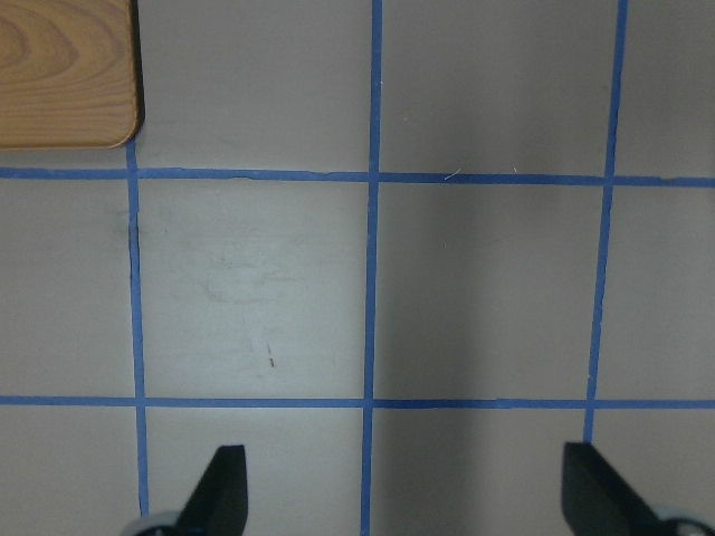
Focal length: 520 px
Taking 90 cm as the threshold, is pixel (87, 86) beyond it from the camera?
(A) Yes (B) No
B
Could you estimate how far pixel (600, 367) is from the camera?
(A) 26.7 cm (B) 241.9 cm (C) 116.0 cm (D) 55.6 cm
D
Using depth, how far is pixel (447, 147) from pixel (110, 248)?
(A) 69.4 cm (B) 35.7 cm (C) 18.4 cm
B
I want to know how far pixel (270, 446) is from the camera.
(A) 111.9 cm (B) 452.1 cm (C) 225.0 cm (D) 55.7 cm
D
